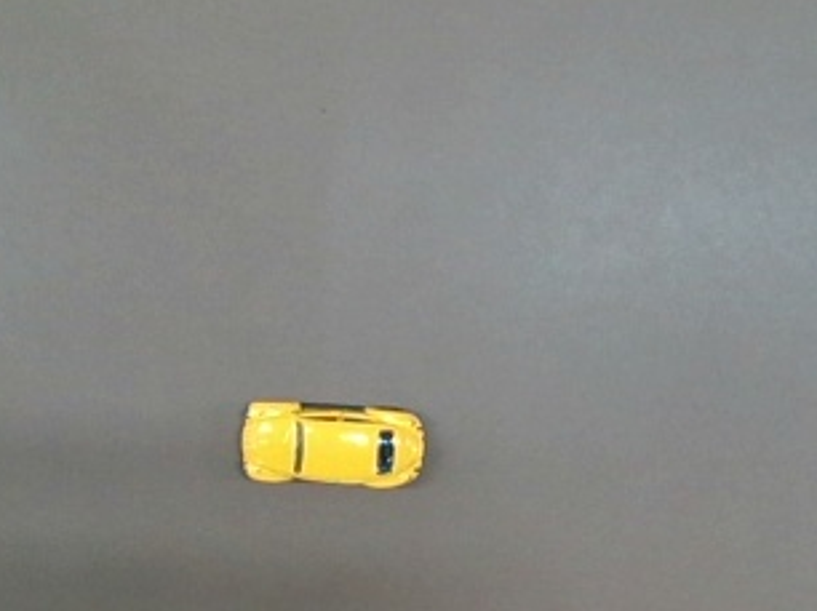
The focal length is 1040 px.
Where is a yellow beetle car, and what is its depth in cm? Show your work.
Location: (295, 438)
Edges: (241, 439), (422, 448)
Size in the image = √((422 − 241)² + (448 − 439)²) = 181 px
Physical size ≈ 10.4 cm
Depth = focal length × physical size ÷ size in the image = 1040 × 10.4 ÷ 181 = 59.8 cm
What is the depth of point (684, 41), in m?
0.602
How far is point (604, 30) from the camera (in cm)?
60.2
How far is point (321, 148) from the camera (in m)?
0.610
